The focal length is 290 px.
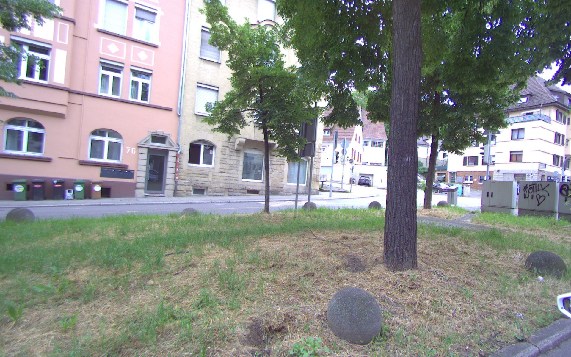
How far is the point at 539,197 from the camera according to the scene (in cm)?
1101

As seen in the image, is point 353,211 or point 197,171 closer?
point 353,211

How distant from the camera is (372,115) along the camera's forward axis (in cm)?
627

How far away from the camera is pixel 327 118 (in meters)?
6.02

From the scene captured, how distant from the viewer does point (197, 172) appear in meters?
17.4

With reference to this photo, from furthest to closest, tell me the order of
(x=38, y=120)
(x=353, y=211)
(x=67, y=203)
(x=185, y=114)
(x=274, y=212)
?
(x=185, y=114) > (x=38, y=120) > (x=67, y=203) > (x=353, y=211) > (x=274, y=212)

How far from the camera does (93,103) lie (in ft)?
48.4

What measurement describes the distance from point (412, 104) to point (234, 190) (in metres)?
15.4

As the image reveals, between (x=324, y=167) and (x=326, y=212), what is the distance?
40.2 metres

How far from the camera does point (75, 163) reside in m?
14.5

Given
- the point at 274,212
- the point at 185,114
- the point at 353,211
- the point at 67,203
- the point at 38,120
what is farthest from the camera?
the point at 185,114

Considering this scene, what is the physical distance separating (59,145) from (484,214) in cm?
1857

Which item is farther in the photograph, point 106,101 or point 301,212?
point 106,101

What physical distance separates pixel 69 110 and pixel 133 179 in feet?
14.1

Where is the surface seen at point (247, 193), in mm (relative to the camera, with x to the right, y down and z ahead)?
(-2577, 777, 18929)

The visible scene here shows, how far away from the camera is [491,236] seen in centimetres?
601

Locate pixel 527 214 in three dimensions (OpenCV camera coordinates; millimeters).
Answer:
(8031, 1095, 9814)

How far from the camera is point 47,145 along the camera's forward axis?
13916 millimetres

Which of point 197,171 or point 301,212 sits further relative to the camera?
point 197,171

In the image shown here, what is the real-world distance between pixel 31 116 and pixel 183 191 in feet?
24.8

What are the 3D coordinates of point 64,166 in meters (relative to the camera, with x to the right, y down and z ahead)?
(-10.88, -0.66, 14.28)

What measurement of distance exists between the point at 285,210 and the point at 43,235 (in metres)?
5.87

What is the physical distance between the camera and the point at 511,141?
41.4 meters
